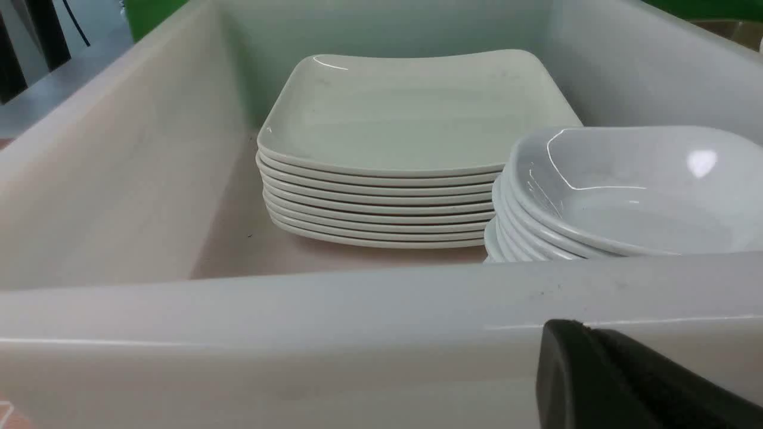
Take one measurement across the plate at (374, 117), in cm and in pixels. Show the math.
True size: about 23.1 cm
Edges: (266, 119), (572, 110)
Size in pixels = sqrt((572 - 266)^2 + (119 - 110)^2) = 306 px
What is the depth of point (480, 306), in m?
0.136
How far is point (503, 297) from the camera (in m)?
0.138
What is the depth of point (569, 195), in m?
0.260
